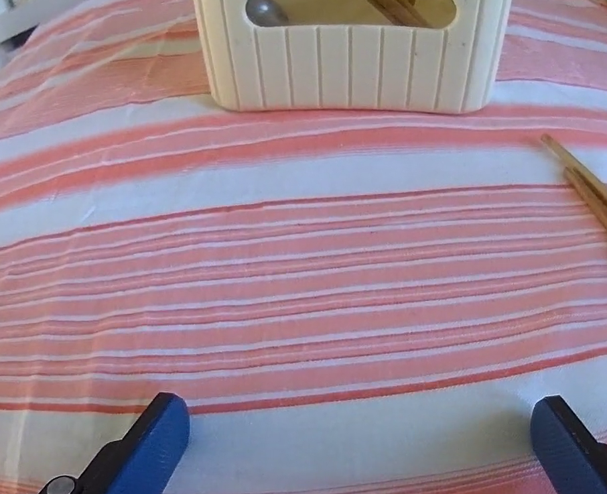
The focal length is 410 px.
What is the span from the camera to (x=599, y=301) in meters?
0.118

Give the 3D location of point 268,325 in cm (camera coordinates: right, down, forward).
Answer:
(-1.1, 2.4, 12.7)

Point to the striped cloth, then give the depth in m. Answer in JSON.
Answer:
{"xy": [295, 257], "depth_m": 0.144}

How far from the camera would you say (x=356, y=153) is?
17.9 cm

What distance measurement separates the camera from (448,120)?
19.3 centimetres

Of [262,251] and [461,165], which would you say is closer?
[262,251]

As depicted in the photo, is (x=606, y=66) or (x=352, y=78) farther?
(x=606, y=66)

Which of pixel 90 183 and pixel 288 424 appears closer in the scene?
pixel 288 424

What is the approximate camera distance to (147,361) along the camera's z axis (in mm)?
122

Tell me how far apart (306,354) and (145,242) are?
0.080 meters

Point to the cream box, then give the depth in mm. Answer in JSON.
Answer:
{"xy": [355, 2], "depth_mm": 163}

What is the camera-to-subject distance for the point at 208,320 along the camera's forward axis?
130mm

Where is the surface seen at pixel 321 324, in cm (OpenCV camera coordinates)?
(0.5, 2.4, 12.5)

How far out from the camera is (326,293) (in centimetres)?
13.3

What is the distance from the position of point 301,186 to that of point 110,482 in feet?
0.420

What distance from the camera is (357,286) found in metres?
0.133

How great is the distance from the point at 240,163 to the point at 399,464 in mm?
138

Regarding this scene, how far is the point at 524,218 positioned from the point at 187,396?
138 millimetres

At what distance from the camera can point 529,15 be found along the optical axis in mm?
324
